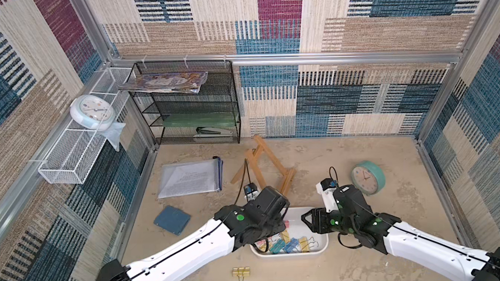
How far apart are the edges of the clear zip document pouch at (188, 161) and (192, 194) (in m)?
0.168
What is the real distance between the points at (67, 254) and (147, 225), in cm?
23.6
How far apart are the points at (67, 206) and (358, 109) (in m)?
1.048
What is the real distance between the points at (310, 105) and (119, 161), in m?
0.754
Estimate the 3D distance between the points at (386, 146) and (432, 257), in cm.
76.0
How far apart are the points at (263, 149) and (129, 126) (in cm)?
56.6
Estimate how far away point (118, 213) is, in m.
1.003
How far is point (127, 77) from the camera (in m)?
0.886
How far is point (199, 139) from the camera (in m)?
1.107
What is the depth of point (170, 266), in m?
0.459
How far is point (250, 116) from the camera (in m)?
1.171
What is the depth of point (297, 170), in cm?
112.1
